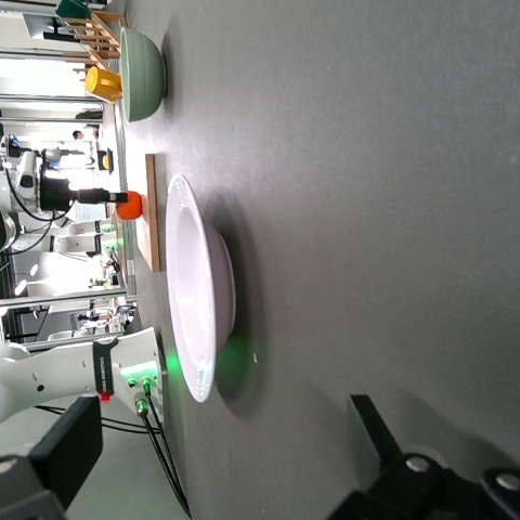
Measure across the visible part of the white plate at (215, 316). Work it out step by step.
Physical size ≈ 16.2 cm
Edge pixels: (193, 195), (210, 391)
Size in pixels = √((210 − 193)² + (391 − 195)²) = 197 px
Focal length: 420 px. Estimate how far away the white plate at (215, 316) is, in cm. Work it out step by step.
Distance = focal length × physical size / size in pixels = 420 × 16.2 / 197 = 34.5 cm
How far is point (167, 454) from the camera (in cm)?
91.5
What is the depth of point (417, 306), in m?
0.16
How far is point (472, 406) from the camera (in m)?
0.14
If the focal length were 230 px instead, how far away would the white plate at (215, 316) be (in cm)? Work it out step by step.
Distance = focal length × physical size / size in pixels = 230 × 16.2 / 197 = 18.9 cm
